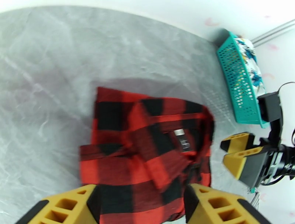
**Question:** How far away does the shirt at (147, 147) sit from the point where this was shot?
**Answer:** 18.1 cm

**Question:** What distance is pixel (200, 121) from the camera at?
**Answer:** 25.5 cm

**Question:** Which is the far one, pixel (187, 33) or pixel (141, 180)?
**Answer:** Pixel (187, 33)

